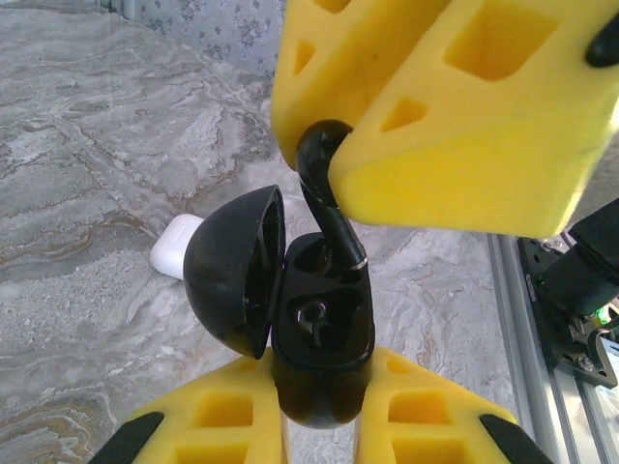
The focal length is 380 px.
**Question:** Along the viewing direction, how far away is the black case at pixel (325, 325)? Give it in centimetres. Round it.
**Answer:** about 8 centimetres

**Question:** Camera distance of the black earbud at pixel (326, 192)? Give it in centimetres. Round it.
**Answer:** about 6 centimetres

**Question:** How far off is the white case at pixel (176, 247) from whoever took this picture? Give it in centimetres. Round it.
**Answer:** about 28 centimetres

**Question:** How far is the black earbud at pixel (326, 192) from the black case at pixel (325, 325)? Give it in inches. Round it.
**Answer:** about 1 inch

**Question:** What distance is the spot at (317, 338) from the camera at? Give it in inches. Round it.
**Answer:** about 3 inches

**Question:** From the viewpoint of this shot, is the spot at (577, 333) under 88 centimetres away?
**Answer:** yes

